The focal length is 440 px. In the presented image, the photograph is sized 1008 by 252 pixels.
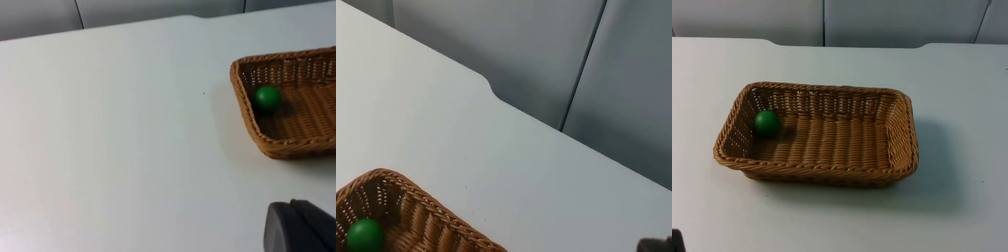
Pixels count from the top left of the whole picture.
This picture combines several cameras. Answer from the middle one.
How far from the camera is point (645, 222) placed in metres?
0.604

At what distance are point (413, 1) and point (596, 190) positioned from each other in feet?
1.562

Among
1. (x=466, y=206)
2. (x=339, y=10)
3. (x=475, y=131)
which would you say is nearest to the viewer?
(x=466, y=206)

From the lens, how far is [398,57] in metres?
0.753

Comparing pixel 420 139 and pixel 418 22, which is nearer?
pixel 420 139

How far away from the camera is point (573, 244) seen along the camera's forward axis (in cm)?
56.7

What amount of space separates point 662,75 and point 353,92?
454mm

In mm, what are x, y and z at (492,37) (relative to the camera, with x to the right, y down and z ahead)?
(-20, -149, 751)

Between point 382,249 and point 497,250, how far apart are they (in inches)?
5.73

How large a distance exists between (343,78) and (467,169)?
0.257m

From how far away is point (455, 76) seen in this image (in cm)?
74.3

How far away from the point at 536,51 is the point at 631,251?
13.08 inches

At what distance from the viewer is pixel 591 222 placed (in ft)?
1.944

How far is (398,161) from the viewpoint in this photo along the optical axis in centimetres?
61.5

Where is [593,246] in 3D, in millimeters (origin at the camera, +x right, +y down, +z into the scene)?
(116, 156, 569)

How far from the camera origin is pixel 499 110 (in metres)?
0.705

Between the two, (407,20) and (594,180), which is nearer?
(594,180)

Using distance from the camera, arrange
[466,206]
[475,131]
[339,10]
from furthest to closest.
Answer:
1. [339,10]
2. [475,131]
3. [466,206]

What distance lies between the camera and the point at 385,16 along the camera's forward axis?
3.005 feet

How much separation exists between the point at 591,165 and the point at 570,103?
0.128m

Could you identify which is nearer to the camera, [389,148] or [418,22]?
[389,148]

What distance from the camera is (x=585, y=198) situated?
61.6 centimetres

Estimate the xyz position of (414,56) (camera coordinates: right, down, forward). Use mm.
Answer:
(-152, -118, 759)
